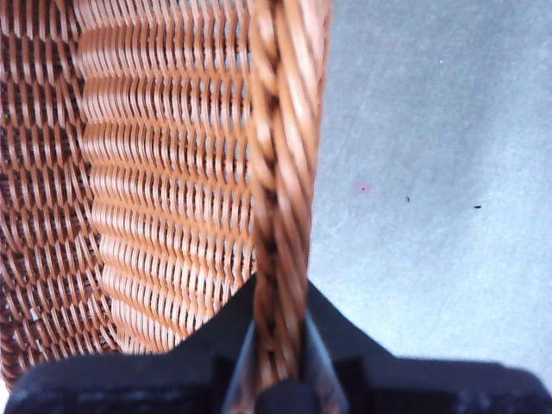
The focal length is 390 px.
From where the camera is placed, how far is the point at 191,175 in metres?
0.19

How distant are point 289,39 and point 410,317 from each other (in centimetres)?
30.3

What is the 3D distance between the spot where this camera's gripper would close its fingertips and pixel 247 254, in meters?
0.04

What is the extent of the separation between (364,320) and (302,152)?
0.29m

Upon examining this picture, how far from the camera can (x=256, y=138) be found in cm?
8.9

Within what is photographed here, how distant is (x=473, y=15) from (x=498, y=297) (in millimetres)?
225

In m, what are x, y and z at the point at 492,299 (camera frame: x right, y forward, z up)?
(0.170, 0.317, -0.076)

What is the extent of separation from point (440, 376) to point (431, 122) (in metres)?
0.29

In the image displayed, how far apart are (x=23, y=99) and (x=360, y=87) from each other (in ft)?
0.79

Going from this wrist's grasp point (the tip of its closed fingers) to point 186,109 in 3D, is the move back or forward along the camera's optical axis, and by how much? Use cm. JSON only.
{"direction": "forward", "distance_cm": 4.9}

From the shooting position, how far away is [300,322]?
0.10 m

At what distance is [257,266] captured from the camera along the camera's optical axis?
3.81 inches

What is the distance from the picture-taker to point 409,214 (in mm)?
327

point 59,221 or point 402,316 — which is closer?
point 59,221

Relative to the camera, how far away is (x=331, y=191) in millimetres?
340

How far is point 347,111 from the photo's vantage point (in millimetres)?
331

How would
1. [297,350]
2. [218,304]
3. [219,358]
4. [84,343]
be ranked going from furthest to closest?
[84,343], [218,304], [297,350], [219,358]

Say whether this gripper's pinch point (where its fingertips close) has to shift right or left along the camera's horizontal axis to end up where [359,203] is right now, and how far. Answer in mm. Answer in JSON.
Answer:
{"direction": "right", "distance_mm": 66}

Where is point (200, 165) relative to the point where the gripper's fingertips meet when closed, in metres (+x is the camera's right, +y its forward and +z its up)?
(-0.039, 0.049, 0.045)

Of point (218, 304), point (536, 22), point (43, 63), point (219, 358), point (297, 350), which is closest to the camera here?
point (219, 358)

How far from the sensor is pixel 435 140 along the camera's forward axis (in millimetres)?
318

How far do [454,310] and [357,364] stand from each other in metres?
0.30

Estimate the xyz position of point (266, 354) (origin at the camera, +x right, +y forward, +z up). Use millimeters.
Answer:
(-4, 96, -36)

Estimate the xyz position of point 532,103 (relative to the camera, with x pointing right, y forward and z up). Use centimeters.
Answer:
(19.2, 30.0, 7.8)

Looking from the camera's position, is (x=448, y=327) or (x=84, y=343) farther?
(x=448, y=327)

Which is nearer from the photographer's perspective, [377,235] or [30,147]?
[30,147]

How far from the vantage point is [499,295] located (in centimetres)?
31.6
